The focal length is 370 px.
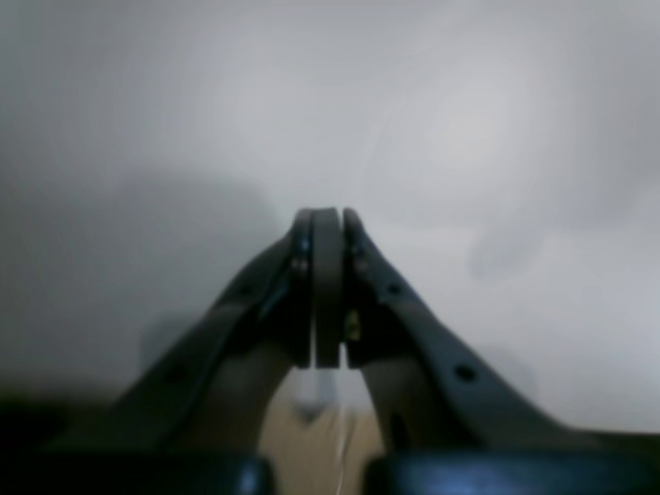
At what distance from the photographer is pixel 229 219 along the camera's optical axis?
0.464 feet

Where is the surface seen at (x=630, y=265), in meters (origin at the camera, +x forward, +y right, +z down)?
(0.126, 0.101, 0.006)

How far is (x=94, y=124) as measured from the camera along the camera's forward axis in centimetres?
14.5

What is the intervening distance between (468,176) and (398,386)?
84mm

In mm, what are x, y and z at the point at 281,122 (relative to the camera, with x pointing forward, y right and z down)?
(137, -18, -46)

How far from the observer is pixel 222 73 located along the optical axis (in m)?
0.138

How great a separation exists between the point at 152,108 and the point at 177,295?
7.2cm

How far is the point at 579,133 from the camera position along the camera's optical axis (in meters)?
0.125

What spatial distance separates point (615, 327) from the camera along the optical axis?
0.420ft

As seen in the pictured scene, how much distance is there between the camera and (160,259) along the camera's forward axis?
146 millimetres

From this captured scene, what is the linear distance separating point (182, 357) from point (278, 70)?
0.109m

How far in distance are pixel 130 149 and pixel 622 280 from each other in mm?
184

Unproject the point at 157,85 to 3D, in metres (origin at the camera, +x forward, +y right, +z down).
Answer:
(0.141, -0.065, -0.061)

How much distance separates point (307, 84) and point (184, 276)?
0.086 meters

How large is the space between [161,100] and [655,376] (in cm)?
20.2

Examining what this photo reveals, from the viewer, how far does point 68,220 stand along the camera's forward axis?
14.9 cm

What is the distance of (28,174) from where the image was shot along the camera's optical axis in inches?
5.91

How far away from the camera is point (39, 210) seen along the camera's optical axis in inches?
5.92
